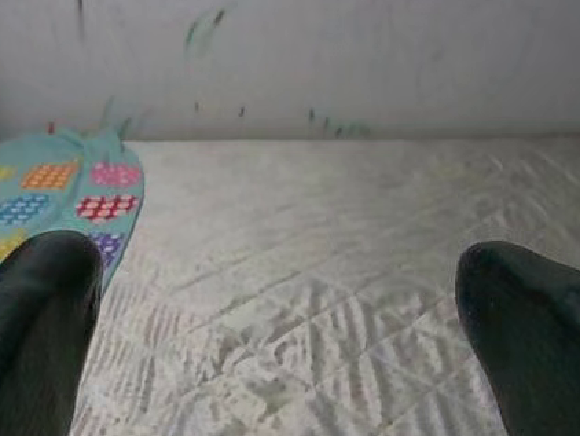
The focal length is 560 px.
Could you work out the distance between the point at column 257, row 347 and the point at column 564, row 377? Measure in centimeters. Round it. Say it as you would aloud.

Sixty-six centimetres.

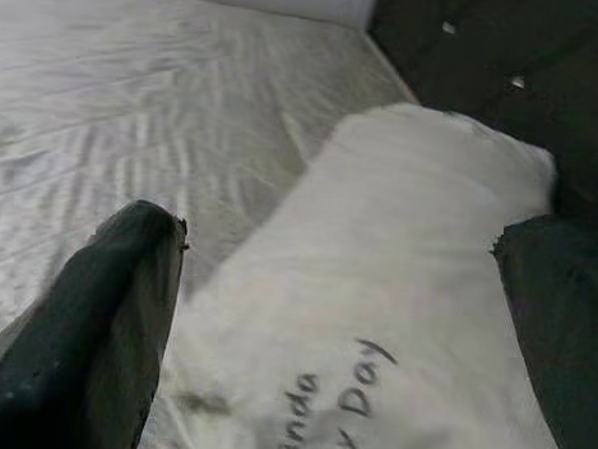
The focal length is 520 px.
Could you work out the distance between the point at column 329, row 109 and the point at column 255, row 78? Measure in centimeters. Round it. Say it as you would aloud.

Sixteen centimetres.

